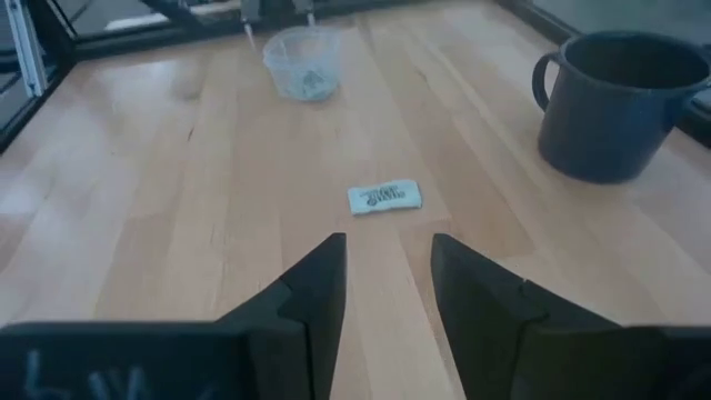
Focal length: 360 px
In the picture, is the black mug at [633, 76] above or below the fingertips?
The black mug at [633, 76] appears above the fingertips in the picture.
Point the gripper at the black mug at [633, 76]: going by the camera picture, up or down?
Nudge it up.
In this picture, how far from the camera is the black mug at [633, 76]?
That's 31.2 cm.
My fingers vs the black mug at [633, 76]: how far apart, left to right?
23.2 cm right, more or less.
